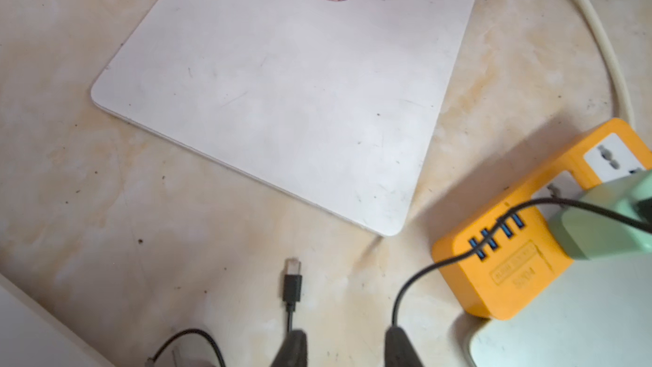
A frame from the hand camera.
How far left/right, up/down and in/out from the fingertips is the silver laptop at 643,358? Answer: The move is 0.177 metres to the right, 0.090 metres down and 0.054 metres forward.
